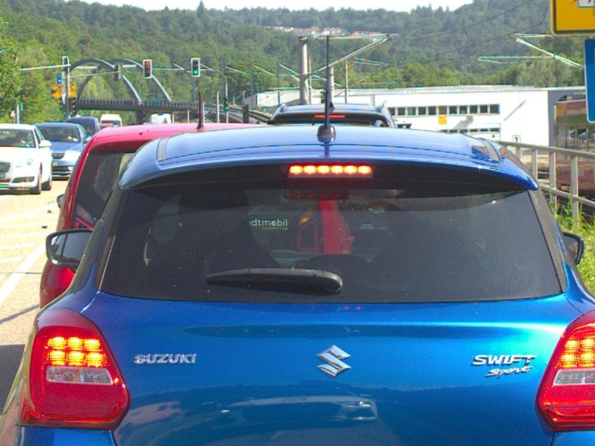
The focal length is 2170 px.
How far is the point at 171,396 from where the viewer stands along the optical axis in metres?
5.27

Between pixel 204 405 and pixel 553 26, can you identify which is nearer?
pixel 204 405

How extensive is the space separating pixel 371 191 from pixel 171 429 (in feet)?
2.69

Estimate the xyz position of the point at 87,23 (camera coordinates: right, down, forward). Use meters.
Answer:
(-0.52, -0.49, 5.29)

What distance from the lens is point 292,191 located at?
18.3ft

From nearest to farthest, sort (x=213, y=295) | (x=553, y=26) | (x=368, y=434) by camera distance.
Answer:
(x=368, y=434), (x=213, y=295), (x=553, y=26)

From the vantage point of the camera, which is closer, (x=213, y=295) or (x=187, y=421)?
(x=187, y=421)

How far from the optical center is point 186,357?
5288 mm

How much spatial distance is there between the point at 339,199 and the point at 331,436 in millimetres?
685

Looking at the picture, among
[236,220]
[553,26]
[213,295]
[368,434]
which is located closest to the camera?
[368,434]

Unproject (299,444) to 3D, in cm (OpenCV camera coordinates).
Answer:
(0, 53, 522)

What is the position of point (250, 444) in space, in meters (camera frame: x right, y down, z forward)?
(-0.11, 0.53, 5.24)

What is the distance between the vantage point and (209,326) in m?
5.30

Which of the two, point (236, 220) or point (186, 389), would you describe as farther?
point (236, 220)

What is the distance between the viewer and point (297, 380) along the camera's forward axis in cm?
525

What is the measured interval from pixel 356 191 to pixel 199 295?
1.58ft

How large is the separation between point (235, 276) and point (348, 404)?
4.44ft

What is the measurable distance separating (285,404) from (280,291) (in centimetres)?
128

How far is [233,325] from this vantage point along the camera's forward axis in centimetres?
533

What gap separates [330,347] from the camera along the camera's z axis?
17.3 feet

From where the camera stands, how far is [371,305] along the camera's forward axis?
5290 mm

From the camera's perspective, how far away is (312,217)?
5.38 metres

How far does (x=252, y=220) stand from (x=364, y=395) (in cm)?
121
